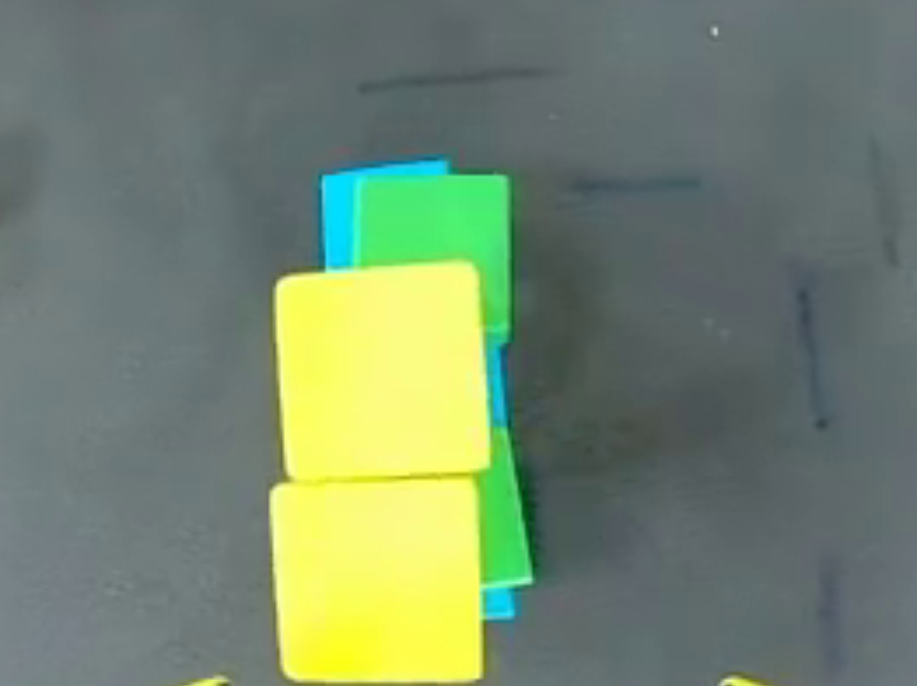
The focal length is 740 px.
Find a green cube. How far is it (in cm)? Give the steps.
Position in the image: (453, 218)
Edges: (358, 259), (509, 259)
Size in the image = 509 − 358 = 151 px
Real size ≈ 2.8 cm
Distance = focal length × real size / size in the image = 740 × 2.8 / 151 = 13.7 cm
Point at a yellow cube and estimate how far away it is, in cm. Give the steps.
Position in the image: (376, 561)
Edges: (273, 587), (476, 578)
Size in the image = √((476 − 273)² + (587 − 578)²) = 203 px
Real size ≈ 3.0 cm
Distance = focal length × real size / size in the image = 740 × 3.0 / 203 = 10.9 cm
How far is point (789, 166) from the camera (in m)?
0.193
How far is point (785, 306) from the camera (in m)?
0.193
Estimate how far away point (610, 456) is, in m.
0.193
